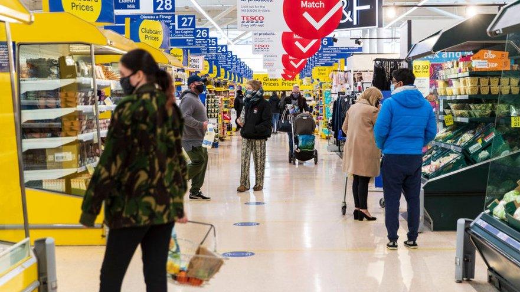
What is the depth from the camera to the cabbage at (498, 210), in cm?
485.9
